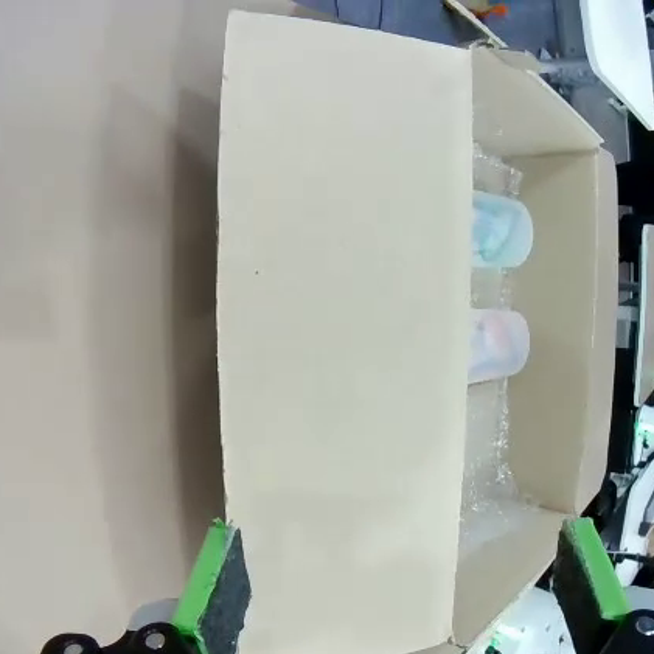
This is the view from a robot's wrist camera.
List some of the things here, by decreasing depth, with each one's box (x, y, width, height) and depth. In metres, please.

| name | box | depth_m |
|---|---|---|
| clear bubble wrap | [472, 143, 52, 54] | 0.468 |
| light blue plastic cup | [472, 191, 61, 78] | 0.459 |

